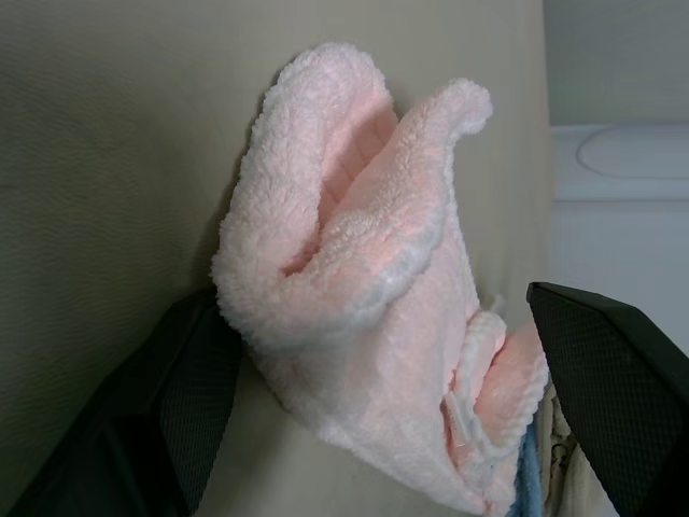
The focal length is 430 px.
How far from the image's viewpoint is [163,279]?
7.5cm

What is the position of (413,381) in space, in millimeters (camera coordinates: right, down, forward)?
(18, 32, 111)

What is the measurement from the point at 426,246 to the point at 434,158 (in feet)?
0.082

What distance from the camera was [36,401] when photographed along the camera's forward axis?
62mm

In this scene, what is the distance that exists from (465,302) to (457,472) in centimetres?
6.6

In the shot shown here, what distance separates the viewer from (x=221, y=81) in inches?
3.20

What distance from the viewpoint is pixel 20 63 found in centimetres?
5.6

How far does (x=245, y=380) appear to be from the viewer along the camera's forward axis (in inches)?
3.47

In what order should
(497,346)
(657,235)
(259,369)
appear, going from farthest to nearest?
(657,235) → (497,346) → (259,369)

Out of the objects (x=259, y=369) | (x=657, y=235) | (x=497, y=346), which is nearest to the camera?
(x=259, y=369)

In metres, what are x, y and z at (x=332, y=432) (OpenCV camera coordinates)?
(-0.003, 0.039, 0.095)

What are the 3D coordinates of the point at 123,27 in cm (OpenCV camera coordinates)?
(-3.5, -3.7, 6.6)

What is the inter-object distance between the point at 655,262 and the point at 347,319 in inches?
38.40

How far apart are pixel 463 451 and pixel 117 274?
5.23 inches

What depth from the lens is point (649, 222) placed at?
2.798 ft

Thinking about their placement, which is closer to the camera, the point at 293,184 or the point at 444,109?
the point at 293,184

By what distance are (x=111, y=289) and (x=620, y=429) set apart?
8.6cm

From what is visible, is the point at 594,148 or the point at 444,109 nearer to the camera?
the point at 444,109

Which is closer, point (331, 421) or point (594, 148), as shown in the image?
point (331, 421)

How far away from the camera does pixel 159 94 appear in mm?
72

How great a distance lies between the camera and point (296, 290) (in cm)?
6.8

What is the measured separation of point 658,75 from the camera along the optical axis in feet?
2.833
